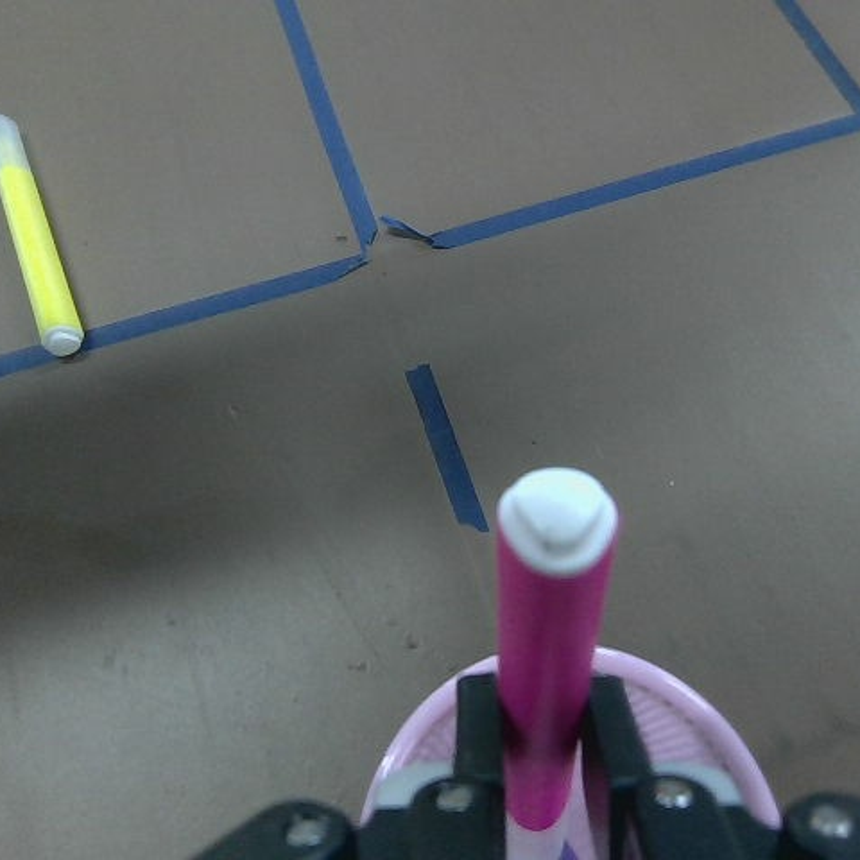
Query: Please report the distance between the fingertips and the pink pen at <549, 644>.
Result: 48 millimetres
